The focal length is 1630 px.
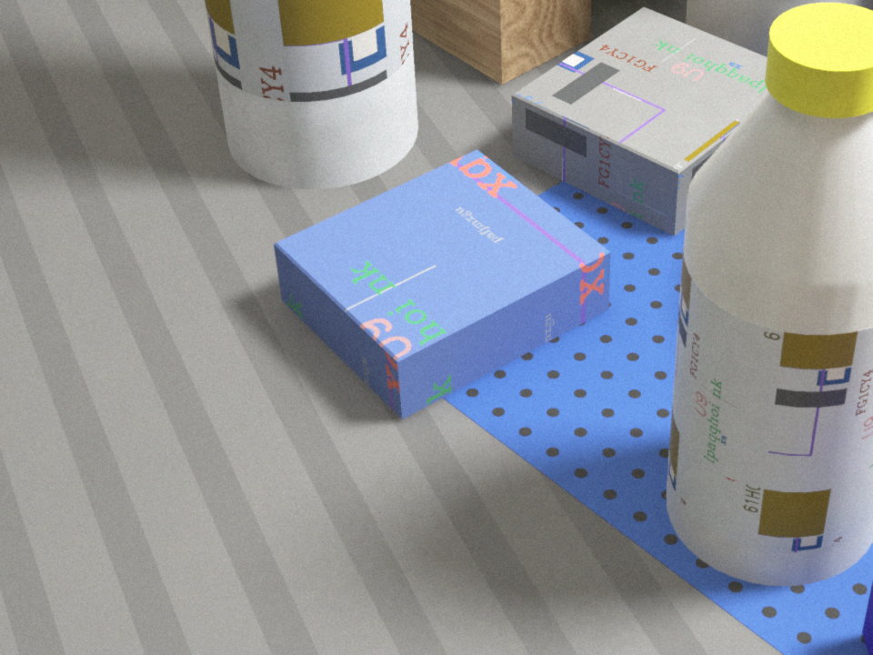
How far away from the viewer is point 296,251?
1.803 feet

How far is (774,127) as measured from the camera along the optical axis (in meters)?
0.391

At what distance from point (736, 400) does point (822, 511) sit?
0.152 feet

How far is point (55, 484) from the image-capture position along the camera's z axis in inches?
20.17

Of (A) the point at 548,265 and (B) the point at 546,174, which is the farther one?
(B) the point at 546,174

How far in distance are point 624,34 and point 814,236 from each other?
26.4 centimetres

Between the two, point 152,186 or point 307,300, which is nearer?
point 307,300

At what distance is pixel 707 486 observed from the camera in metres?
0.456

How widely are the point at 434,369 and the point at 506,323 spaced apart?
3.0cm

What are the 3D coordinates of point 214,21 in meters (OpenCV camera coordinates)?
(-0.081, -0.112, 0.593)

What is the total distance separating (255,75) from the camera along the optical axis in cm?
59.2

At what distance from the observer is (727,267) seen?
0.403m

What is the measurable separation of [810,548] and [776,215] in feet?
0.370

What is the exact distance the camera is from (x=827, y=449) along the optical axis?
0.431m

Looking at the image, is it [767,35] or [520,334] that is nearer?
[520,334]

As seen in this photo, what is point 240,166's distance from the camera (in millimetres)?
634

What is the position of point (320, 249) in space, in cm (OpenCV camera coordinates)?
(-3.9, -2.6, 55.0)
